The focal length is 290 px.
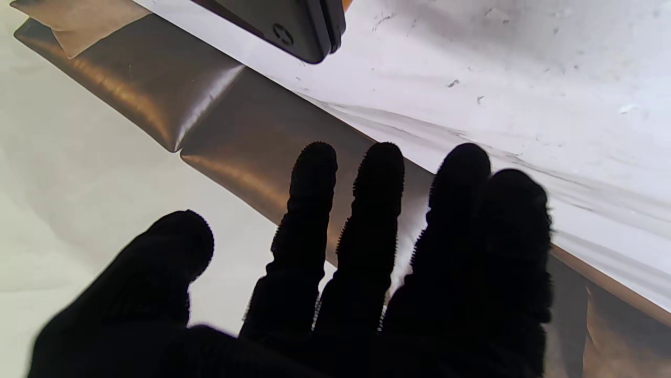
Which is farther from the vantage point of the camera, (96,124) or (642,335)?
(96,124)

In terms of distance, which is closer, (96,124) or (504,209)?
(504,209)

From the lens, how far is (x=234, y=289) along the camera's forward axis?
39.1 cm

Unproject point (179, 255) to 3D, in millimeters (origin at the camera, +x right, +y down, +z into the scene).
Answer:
(-41, 17, 77)

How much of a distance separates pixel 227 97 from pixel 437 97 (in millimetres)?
334

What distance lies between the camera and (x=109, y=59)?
1.545ft

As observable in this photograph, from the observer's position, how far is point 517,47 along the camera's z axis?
164mm

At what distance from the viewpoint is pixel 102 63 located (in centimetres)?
47.0

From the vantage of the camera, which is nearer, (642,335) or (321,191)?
(321,191)

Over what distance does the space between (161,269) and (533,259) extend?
9.0 cm

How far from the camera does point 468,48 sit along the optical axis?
0.185 metres

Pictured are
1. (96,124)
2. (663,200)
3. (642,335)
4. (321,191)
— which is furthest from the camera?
(96,124)

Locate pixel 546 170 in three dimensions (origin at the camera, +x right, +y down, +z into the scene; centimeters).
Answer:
(19.1, -2.1, 25.3)

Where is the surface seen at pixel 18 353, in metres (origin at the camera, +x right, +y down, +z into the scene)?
(-0.417, 0.211, 0.369)

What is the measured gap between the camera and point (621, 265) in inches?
12.91

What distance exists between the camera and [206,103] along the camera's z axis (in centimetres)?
45.1

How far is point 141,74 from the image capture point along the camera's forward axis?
463 millimetres

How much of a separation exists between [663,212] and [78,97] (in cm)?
72.8

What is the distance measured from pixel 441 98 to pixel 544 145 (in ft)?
0.292

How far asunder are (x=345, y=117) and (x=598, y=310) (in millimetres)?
435

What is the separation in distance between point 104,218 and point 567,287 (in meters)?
0.658

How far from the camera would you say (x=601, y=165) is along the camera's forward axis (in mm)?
209

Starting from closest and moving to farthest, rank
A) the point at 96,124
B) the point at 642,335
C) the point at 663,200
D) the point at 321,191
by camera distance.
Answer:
the point at 321,191, the point at 663,200, the point at 642,335, the point at 96,124
